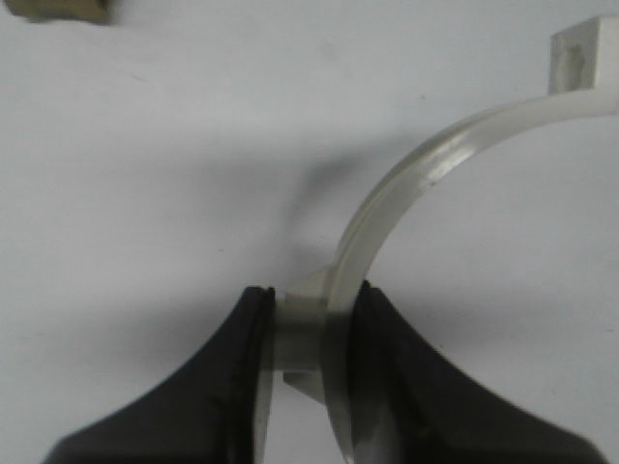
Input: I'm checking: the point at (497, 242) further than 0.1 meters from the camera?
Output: yep
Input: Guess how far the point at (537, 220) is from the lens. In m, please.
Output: Roughly 0.221 meters from the viewpoint.
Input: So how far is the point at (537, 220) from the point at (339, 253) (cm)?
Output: Estimated: 14.2 centimeters.
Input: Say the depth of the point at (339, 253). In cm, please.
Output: I'd estimate 11.8 centimeters.
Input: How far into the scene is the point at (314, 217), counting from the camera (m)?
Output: Depth: 0.205 meters.
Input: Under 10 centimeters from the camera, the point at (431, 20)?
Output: nope
